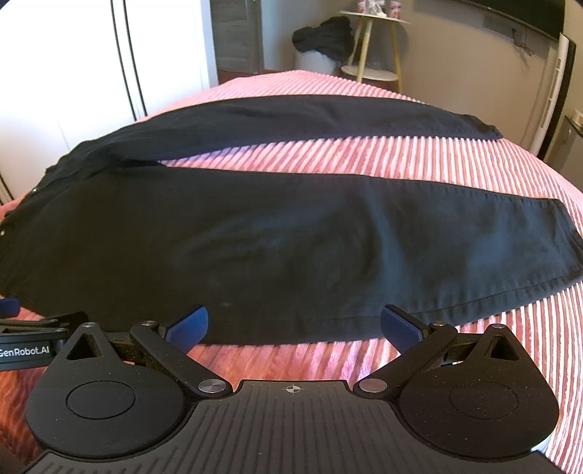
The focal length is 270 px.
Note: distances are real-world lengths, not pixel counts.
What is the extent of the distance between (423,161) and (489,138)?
233mm

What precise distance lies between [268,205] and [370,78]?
1.730 meters

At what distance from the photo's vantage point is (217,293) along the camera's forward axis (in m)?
0.212

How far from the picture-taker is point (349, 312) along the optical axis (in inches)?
7.98

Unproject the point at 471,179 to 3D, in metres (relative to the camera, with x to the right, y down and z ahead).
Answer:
(0.252, -0.095, 0.323)

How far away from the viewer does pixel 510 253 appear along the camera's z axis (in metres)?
0.236

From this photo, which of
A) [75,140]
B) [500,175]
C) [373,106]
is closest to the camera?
[500,175]

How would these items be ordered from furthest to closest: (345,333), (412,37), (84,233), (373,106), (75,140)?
1. (412,37)
2. (75,140)
3. (373,106)
4. (84,233)
5. (345,333)

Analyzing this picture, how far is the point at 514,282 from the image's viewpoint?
0.701 feet

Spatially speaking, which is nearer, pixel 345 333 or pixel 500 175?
pixel 345 333

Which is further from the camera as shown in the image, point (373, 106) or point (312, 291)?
point (373, 106)

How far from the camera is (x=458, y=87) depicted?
53.85 inches

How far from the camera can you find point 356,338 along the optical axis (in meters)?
0.190

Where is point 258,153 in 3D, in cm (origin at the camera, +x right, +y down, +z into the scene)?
(-4.7, -12.3, 35.0)

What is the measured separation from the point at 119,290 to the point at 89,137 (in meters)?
1.432

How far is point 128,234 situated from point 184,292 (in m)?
0.105

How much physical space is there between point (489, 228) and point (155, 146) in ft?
1.521

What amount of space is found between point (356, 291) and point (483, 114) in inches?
74.35

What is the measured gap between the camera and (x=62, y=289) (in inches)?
7.90

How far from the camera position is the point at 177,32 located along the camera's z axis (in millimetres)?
1113

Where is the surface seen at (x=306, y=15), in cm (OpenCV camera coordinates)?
(10.5, -192.9, 169.8)

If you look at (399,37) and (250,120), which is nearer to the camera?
(250,120)

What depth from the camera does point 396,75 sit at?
1.592 metres
